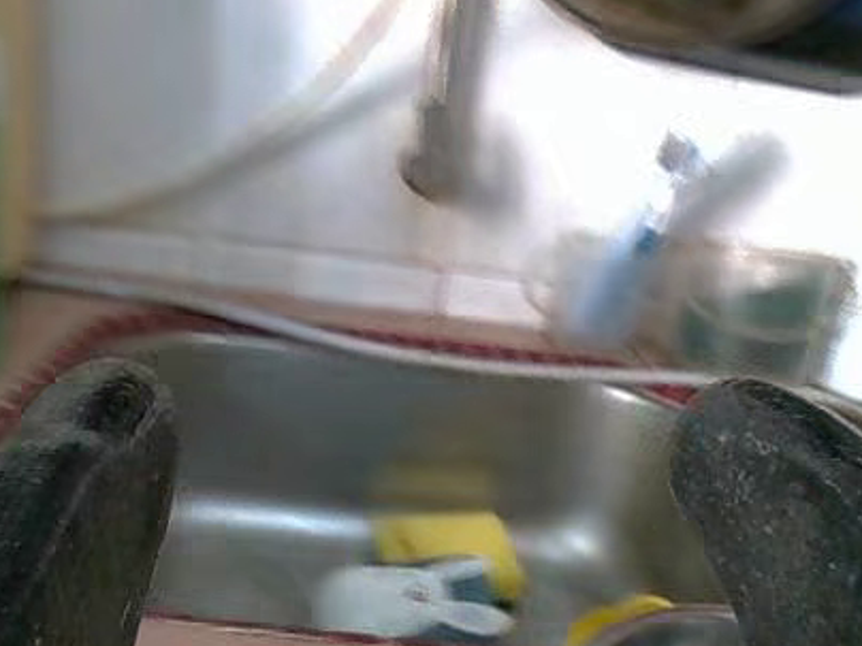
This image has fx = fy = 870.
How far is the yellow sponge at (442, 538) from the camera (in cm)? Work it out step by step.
Physical size ≈ 10.2 cm
Opposite edges: (380, 518), (518, 563)
Size in pixels = √((518 - 380)² + (563 - 518)²) = 145 px
Distance from the camera = focal length · physical size / size in pixels = 870 · 10.2 / 145 = 61.2 cm
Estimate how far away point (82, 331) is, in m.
0.54
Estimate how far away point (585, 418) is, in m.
0.60
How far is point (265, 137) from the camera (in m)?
0.64
